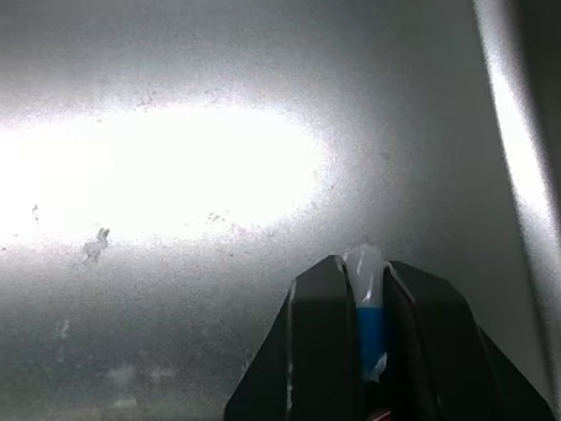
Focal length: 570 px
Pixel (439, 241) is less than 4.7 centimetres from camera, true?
no
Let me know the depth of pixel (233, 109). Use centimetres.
approx. 11.7 centimetres
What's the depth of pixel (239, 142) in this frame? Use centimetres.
approx. 11.5 centimetres
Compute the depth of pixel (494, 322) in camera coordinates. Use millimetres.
approx. 104 millimetres
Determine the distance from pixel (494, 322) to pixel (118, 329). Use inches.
approx. 2.7 inches
